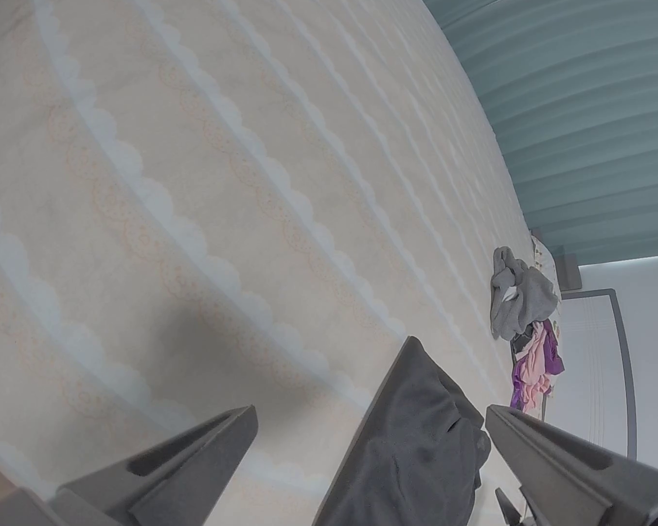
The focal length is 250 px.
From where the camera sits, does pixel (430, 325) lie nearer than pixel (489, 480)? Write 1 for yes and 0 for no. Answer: 1
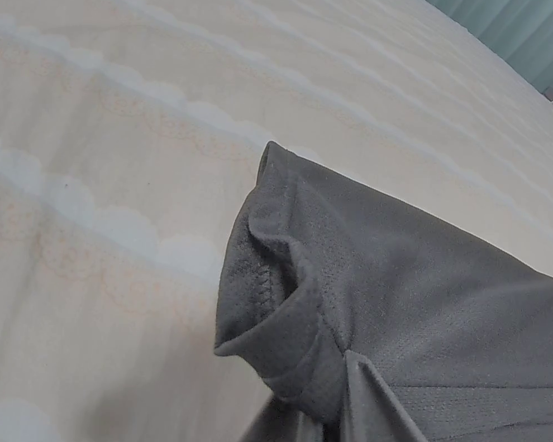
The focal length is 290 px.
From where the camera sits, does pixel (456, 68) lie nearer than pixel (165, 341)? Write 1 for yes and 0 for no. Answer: 0
